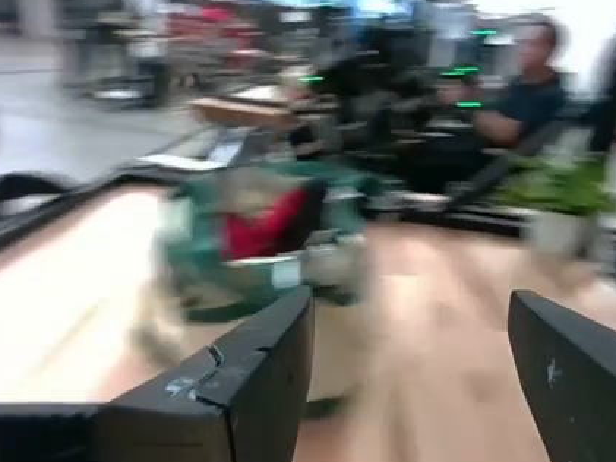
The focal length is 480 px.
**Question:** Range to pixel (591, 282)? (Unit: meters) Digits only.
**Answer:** 0.644

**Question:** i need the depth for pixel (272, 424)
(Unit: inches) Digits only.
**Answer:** 3.0

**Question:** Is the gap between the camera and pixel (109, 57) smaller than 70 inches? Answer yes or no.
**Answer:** No.

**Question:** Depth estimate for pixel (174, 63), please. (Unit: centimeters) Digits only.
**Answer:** 436.2

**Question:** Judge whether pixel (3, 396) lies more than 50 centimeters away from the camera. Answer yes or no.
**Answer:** No.

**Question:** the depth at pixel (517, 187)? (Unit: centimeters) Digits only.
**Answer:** 71.3

